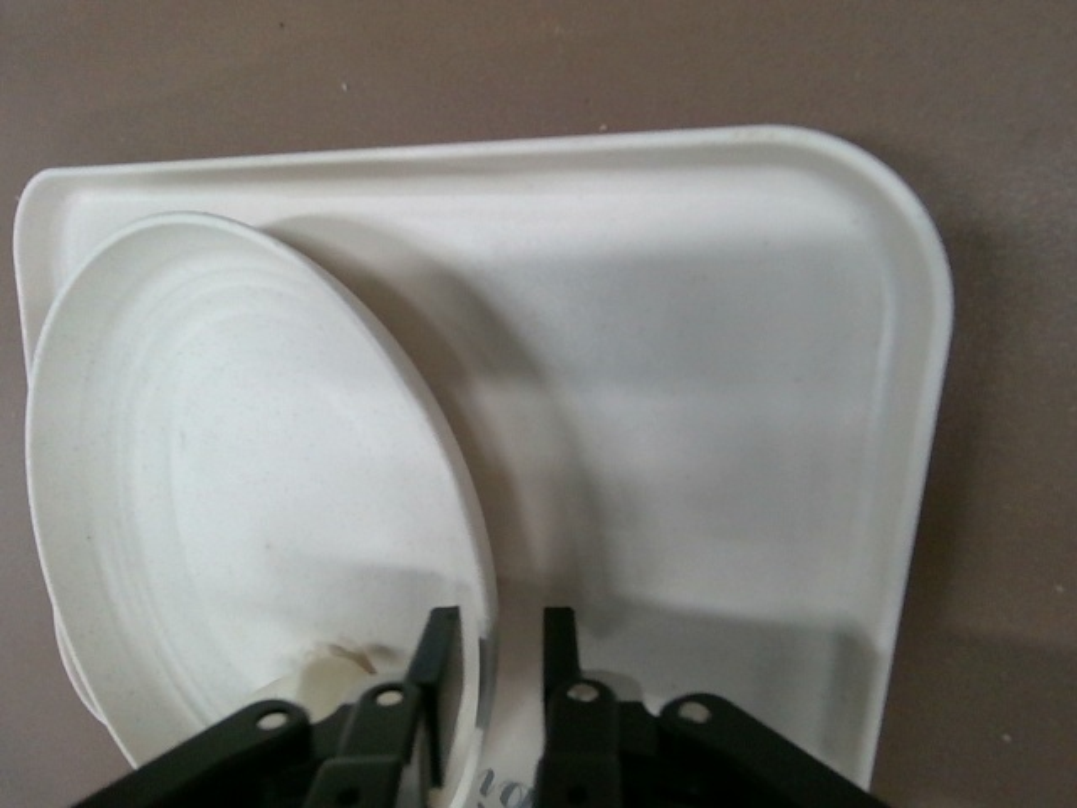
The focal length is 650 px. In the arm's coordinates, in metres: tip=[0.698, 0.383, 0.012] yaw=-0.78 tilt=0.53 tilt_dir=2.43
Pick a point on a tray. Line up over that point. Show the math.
Tray: at (675, 337)
Spot straight below the gripper: (522, 625)
Offset right in the image ≈ 0.041 m
Offset up in the image ≈ 0.077 m
Image right, in the arm's axes = (cos(yaw), sin(yaw)) = (cos(-0.78), sin(-0.78)) = (0.711, -0.703)
Image up, in the arm's axes = (-sin(yaw), cos(yaw)) = (0.703, 0.711)
Move = offset right × image right + offset up × image up = 0.041 × (0.711, -0.703) + 0.077 × (0.703, 0.711) = (0.083, 0.026) m
New position = tip + move = (0.698, 0.383) + (0.083, 0.026) = (0.781, 0.409) m
Length of the move = √(0.083² + 0.026²) = 0.087 m
Lined up before the move (within 0.02 m)? 0.087 ≥ 0.02, so no
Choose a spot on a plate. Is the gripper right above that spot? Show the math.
Plate: at (256, 505)
Spot straight below the gripper: (522, 625)
Offset right in the image ≈ -0.095 m
Offset up in the image ≈ 0.021 m
Image right, in the arm's axes = (cos(yaw), sin(yaw)) = (cos(-0.78), sin(-0.78)) = (0.711, -0.703)
Image up, in the arm's axes = (-sin(yaw), cos(yaw)) = (0.703, 0.711)
Move = offset right × image right + offset up × image up = -0.095 × (0.711, -0.703) + 0.021 × (0.703, 0.711) = (-0.053, 0.082) m
New position = tip + move = (0.698, 0.383) + (-0.053, 0.082) = (0.645, 0.465) m
Length of the move = √((-0.053)² + 0.082²) = 0.098 m
Lined up (within 0.02 m)? 0.098 ≥ 0.02, so no
